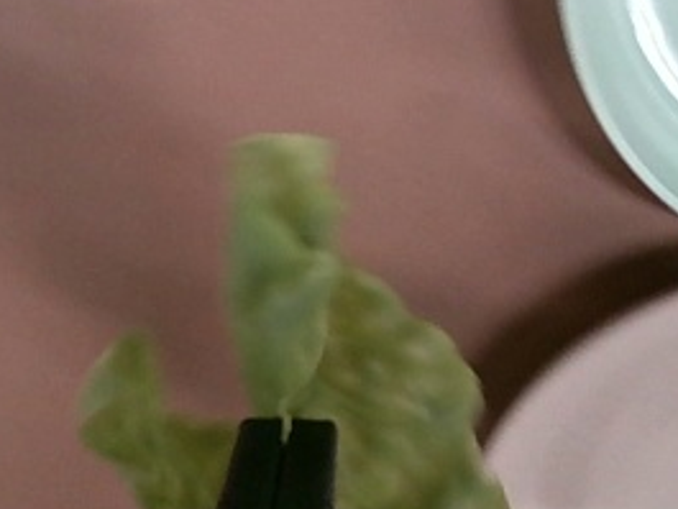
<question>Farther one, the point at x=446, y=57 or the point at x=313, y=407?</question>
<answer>the point at x=446, y=57</answer>
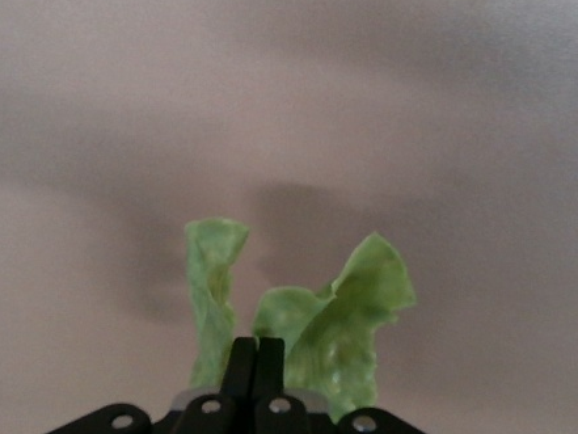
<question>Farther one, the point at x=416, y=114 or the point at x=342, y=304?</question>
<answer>the point at x=416, y=114</answer>
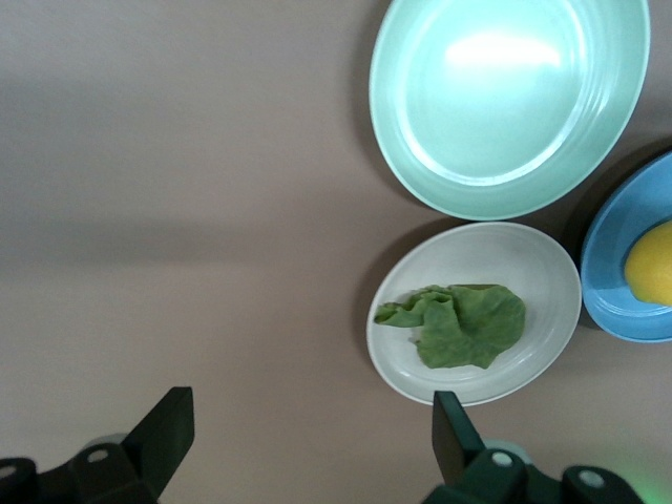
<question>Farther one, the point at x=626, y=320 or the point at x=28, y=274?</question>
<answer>the point at x=626, y=320</answer>
